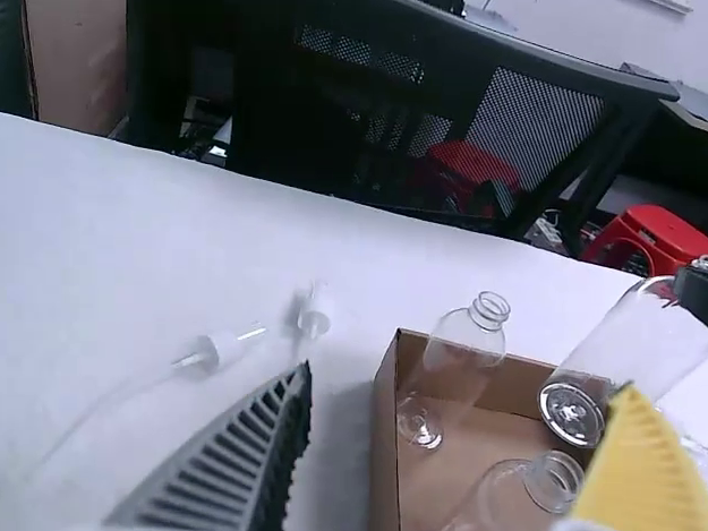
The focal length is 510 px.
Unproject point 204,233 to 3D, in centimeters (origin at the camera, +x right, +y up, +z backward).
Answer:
(-12.6, 2.7, -43.2)

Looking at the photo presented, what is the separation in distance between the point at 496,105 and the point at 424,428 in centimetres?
38.9

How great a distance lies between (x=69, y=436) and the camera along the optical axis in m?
0.268

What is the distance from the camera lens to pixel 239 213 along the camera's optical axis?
470mm

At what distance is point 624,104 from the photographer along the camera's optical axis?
54.4cm

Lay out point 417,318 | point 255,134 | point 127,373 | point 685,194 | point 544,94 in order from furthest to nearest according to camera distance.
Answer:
point 685,194, point 255,134, point 544,94, point 417,318, point 127,373

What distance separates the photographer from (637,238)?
1.651 m

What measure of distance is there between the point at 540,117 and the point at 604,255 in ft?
4.561

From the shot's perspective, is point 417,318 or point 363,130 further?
point 363,130

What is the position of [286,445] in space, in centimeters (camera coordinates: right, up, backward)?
(-1.3, -3.6, -10.1)

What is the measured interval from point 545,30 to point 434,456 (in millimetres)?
2123

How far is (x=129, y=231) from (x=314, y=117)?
0.963ft

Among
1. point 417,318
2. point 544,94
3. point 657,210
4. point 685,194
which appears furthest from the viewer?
point 685,194

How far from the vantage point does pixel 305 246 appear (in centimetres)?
45.8

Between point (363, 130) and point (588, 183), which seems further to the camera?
point (588, 183)

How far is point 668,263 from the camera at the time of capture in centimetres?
156.1

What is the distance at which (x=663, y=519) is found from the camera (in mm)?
82

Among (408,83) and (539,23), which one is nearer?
(408,83)

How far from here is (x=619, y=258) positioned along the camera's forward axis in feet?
5.755

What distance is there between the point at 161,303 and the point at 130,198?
0.132 meters

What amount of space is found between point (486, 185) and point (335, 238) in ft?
0.956

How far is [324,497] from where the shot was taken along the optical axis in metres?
0.281

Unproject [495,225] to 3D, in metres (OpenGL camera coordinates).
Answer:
(0.208, 0.058, -0.754)
